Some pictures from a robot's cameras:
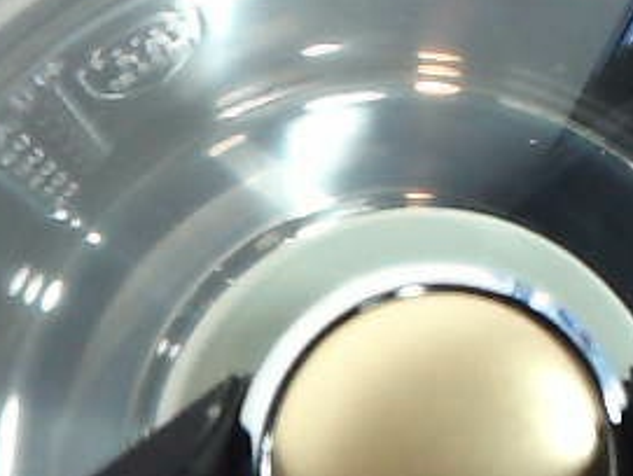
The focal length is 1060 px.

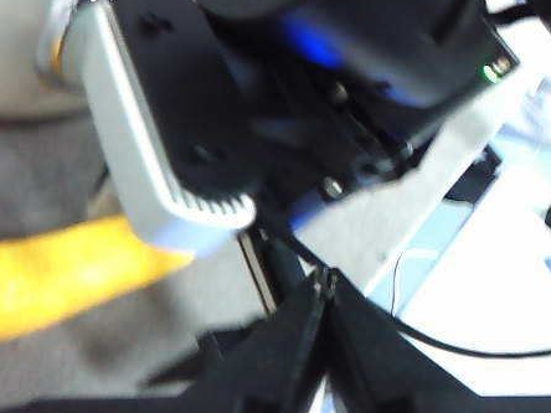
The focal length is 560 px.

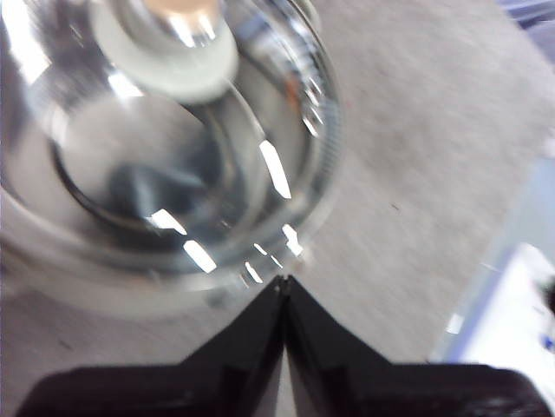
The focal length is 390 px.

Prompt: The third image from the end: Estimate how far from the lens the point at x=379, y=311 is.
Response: about 10.4 centimeters

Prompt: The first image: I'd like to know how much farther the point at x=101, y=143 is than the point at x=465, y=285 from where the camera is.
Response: about 9.2 centimeters

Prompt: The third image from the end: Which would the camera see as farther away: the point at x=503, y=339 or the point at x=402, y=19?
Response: the point at x=402, y=19

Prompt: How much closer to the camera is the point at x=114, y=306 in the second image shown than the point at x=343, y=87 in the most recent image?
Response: 17.3 centimeters

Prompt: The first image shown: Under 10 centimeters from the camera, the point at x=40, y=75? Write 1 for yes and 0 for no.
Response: 0

